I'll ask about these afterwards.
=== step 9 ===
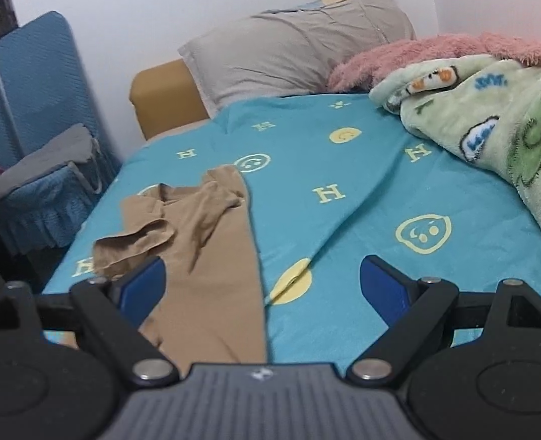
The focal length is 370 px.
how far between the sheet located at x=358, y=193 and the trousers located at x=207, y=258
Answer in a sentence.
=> The vector from the sheet located at x=358, y=193 to the trousers located at x=207, y=258 has a length of 23.5 cm.
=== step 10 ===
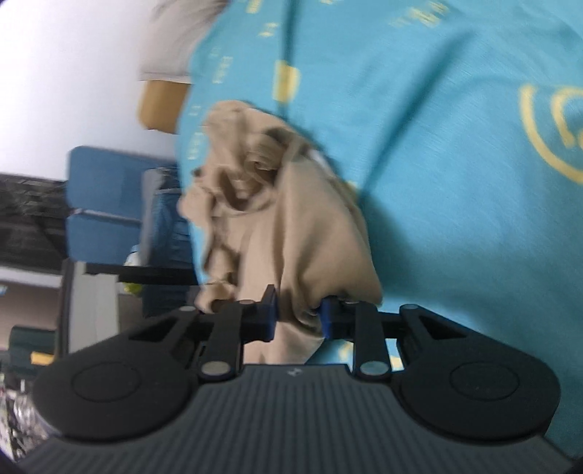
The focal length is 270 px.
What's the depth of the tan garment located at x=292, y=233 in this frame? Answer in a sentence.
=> The tan garment located at x=292, y=233 lies at roughly 14.4 cm from the camera.
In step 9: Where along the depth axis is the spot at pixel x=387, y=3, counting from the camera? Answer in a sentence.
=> The distance from the camera to the spot at pixel x=387, y=3 comes out to 96.2 cm.
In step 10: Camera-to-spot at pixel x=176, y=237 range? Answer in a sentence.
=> The spot at pixel x=176, y=237 sits 105.2 cm from the camera.
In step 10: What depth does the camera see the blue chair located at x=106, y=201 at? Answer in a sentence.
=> The camera depth at the blue chair located at x=106, y=201 is 115.2 cm.
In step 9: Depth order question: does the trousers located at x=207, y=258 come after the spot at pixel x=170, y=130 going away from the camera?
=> no
